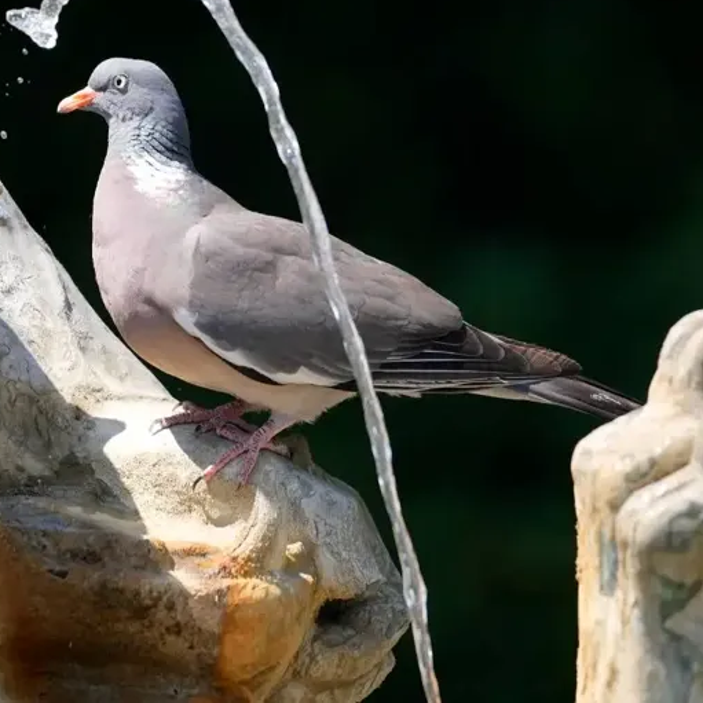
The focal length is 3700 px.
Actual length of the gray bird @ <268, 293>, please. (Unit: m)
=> 0.38
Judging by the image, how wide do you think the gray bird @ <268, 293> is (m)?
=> 0.16
